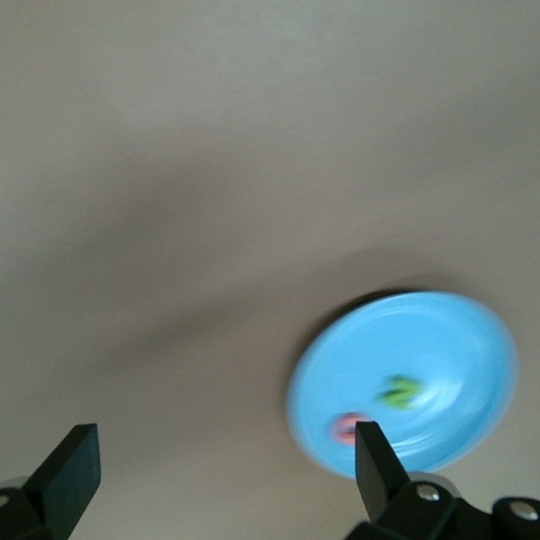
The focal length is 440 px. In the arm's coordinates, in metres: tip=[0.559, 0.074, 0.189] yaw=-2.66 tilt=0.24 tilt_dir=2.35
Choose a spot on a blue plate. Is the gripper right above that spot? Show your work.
Blue plate: at (456, 339)
Spot straight below the gripper: (221, 264)
Gap right in the image ≈ 0.204 m
Gap up in the image ≈ -0.076 m
Image right, in the arm's axes = (cos(yaw), sin(yaw)) = (cos(-2.66), sin(-2.66)) = (-0.886, -0.463)
Image up, in the arm's axes = (-sin(yaw), cos(yaw)) = (0.463, -0.886)
Move = gap right × image right + gap up × image up = 0.204 × (-0.886, -0.463) + (-0.076) × (0.463, -0.886) = (-0.216, -0.027) m
Goal = tip + move = (0.559, 0.074) + (-0.216, -0.027) = (0.343, 0.047) m
Length of the move = √((-0.216)² + (-0.027)²) = 0.218 m
Lined up (within 0.02 m)? 0.218 ≥ 0.02, so no
